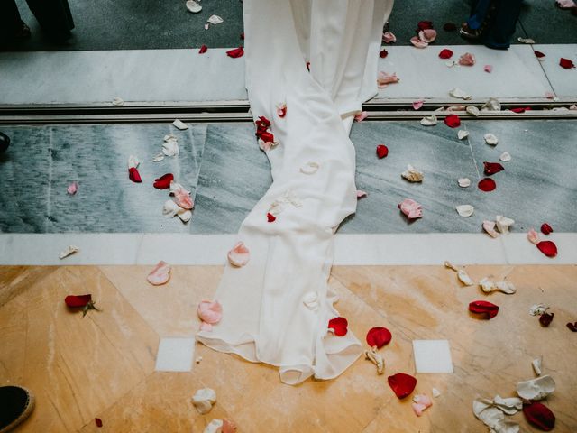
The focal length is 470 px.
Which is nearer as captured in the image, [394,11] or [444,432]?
[444,432]

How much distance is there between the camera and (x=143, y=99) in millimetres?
2133

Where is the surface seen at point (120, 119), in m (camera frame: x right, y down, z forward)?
(-0.73, -0.42, 2.06)

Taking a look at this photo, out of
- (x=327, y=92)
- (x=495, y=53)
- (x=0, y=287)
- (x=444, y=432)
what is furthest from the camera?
(x=495, y=53)

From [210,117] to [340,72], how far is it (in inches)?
23.0

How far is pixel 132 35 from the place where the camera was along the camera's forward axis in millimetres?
2420

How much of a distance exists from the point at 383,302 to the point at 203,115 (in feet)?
3.67

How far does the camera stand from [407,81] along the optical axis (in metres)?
2.14

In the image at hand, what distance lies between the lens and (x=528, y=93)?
6.86 feet

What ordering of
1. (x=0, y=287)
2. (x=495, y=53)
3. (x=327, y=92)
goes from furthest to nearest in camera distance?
(x=495, y=53) → (x=327, y=92) → (x=0, y=287)

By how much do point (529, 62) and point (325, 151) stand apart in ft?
3.86

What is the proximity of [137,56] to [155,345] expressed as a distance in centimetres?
149

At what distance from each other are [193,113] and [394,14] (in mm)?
1185

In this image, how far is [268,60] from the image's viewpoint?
2018mm

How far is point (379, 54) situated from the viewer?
7.23 ft

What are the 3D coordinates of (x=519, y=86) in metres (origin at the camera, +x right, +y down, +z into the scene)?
(1.04, -0.58, 2.12)

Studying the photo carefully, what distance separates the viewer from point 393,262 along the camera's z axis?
1.63 metres

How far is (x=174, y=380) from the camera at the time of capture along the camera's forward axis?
4.64 feet

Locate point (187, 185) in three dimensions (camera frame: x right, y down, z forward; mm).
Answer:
(-392, -121, 1843)

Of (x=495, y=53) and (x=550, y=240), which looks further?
(x=495, y=53)

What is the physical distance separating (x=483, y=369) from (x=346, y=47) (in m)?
1.27

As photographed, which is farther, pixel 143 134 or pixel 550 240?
pixel 143 134

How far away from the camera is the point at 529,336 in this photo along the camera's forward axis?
146cm
